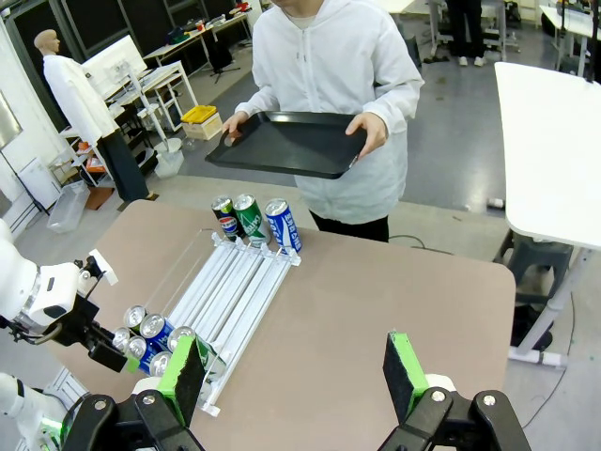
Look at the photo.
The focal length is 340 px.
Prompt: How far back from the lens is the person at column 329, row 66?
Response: Approx. 67.9 cm.

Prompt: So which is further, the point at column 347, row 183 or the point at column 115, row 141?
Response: The point at column 115, row 141.

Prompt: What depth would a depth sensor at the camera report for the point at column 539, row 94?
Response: Approx. 101.8 cm.

